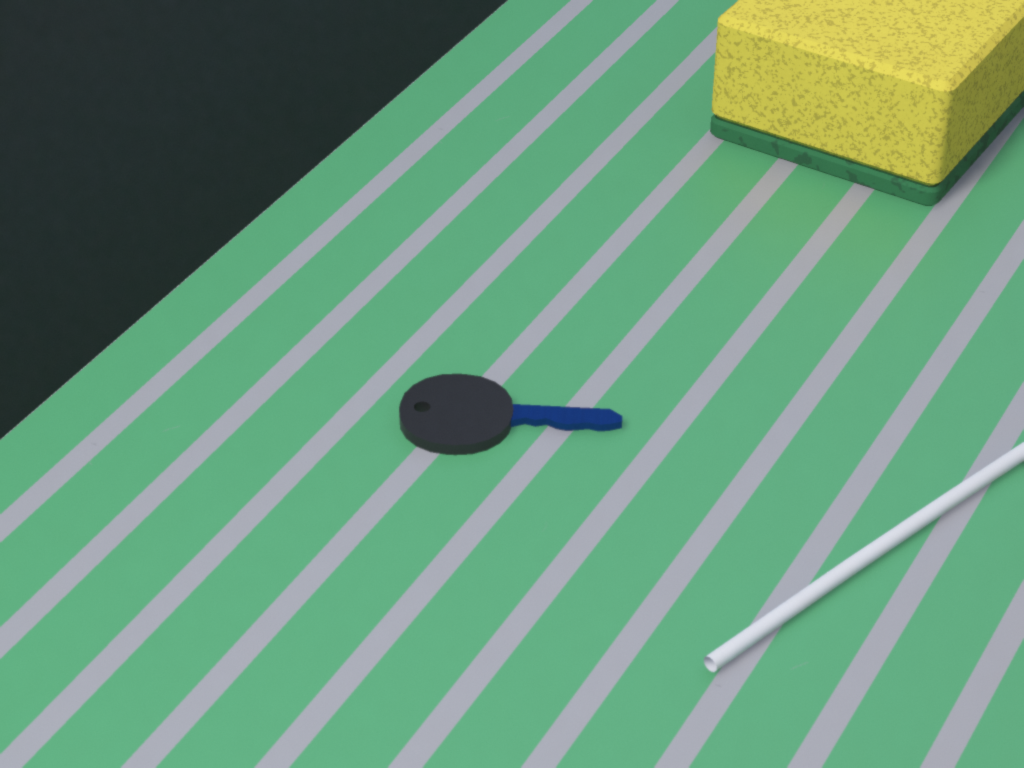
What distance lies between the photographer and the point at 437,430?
1.760ft

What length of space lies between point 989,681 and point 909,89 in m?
0.19

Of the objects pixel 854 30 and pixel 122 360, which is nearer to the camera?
pixel 122 360

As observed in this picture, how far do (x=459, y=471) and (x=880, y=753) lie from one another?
0.405 feet

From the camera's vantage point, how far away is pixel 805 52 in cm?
61.3

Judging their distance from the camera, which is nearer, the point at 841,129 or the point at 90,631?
the point at 90,631

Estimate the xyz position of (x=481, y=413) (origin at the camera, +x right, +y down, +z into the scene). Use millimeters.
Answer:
(-7, 7, 542)

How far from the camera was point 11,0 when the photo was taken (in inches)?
28.96

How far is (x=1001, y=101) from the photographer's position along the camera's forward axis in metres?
0.64

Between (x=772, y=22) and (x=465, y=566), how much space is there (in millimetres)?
198

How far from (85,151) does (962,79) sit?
333mm

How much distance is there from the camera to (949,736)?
1.524 ft

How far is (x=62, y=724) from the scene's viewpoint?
1.528 feet

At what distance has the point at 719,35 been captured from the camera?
62.6cm

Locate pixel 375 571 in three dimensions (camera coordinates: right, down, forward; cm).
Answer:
(-3.0, 4.1, 50.3)

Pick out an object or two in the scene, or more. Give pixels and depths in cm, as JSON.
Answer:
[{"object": "key", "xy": [482, 415], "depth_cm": 54.1}]

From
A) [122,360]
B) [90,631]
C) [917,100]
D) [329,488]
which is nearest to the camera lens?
[90,631]

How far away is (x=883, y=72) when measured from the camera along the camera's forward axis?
60.3 cm
